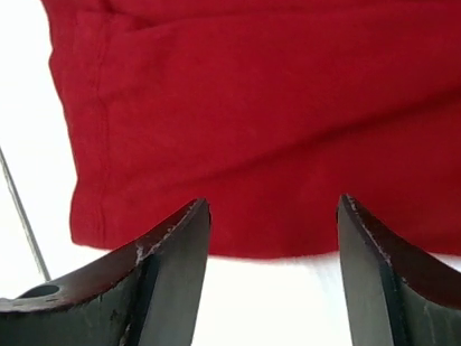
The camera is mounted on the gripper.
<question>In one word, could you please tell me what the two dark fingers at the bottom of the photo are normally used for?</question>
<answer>Gripping</answer>
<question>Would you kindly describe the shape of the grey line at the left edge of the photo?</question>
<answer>Thin and straight</answer>
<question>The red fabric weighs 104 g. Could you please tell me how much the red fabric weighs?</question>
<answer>104 g</answer>
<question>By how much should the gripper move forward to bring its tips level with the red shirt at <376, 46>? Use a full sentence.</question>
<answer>The red shirt at <376, 46> lies ahead of the gripper tips, along the gripper axis, by 0.072m.</answer>
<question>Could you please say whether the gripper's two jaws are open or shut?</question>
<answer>Open</answer>
